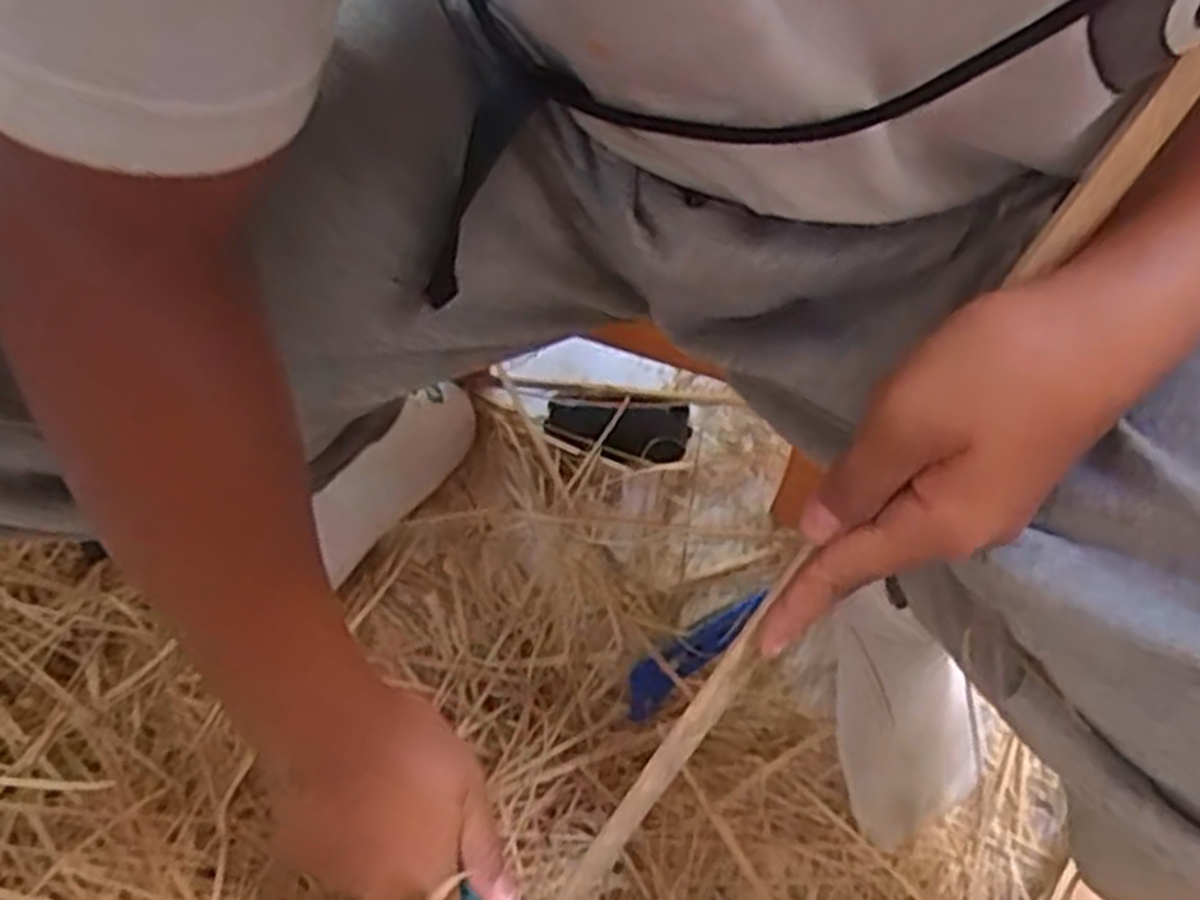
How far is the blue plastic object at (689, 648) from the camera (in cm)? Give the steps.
Edge pixels: (628, 715), (767, 591)
True span: about 13.5 cm
Apparent span = sqrt((767 - 628)^2 + (715 - 591)^2) = 186 px
Focal length: about 950 px
Distance = focal length * true span / apparent span = 950 * 13.5 / 186 = 69.0 cm
